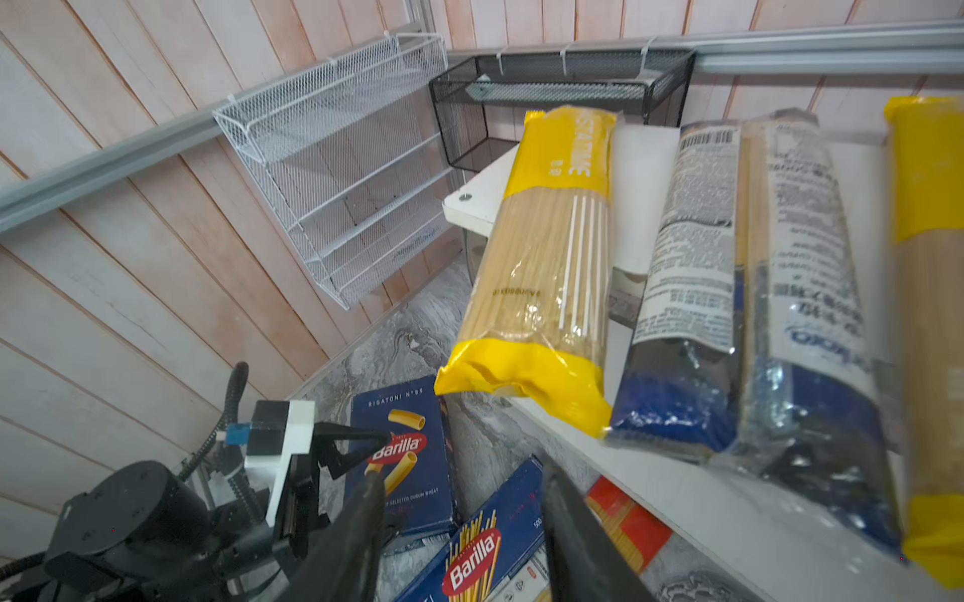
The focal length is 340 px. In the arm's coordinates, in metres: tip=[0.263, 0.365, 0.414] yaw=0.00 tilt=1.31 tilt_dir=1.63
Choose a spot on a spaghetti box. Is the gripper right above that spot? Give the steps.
Spaghetti box: pixel (487, 553)
Spot straight below the gripper: (478, 526)
Error right in the picture: about -0.047 m (measured in the arm's xy plane; from this camera angle, the point appears right of the landing spot)
Error up in the picture: about 0.063 m (measured in the arm's xy plane; from this camera angle, the point appears below the landing spot)
Picture right, in the arm's axes = (cos(yaw), sin(yaw)) = (cos(0.00), sin(0.00)) = (1.000, 0.000)
Picture up, in the arm's axes = (-sin(yaw), cos(yaw)) = (0.000, 1.000)
Move = error right * picture right + error up * picture up = -0.047 * (1.000, 0.000) + 0.063 * (0.000, 1.000) = (-0.047, 0.063) m
Goal = tip + move = (0.263, 0.365) + (-0.047, 0.063) = (0.216, 0.428) m
Distance to move = sqrt((-0.047)^2 + 0.063^2) = 0.079 m
Lined up (within 0.02 m)? 0.079 >= 0.02, so no
